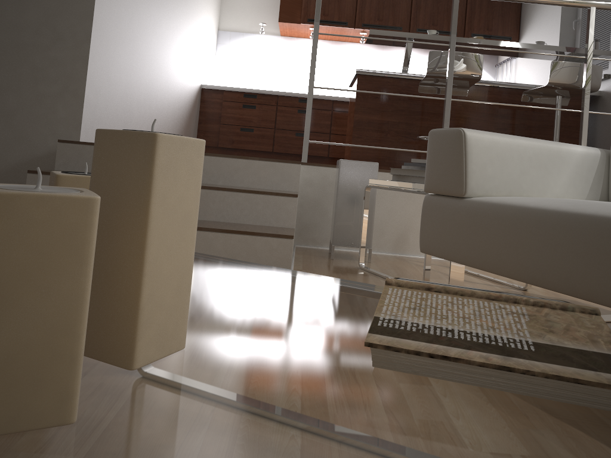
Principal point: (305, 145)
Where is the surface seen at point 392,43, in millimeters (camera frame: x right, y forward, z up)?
(701, 4192, 816)

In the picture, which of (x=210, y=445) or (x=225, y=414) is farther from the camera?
(x=225, y=414)

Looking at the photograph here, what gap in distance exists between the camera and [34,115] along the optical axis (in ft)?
9.27

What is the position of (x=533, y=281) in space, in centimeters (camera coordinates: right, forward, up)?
(54, 124, -32)

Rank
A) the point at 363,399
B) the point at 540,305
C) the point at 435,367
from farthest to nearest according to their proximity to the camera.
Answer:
the point at 540,305 > the point at 435,367 > the point at 363,399

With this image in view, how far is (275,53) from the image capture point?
6.48 meters

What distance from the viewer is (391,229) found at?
9.21 feet

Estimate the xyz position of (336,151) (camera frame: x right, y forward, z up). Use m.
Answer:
(0.34, 5.79, -0.07)

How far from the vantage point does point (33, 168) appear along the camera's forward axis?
2.82 meters

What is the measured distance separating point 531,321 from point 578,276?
30.5 inches

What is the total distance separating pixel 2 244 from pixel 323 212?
100 inches

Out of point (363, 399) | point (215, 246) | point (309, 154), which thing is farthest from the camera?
point (309, 154)

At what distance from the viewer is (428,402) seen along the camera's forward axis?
39 cm

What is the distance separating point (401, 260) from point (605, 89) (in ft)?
8.37

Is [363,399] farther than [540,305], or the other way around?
[540,305]

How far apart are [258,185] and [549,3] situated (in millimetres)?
1887

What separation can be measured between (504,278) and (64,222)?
241 cm

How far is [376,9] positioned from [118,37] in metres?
3.39

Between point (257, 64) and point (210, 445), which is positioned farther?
point (257, 64)

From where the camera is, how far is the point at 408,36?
3973 millimetres

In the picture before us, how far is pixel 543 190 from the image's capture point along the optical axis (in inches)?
63.3

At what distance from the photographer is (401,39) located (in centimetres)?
403

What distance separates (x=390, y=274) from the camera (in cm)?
223
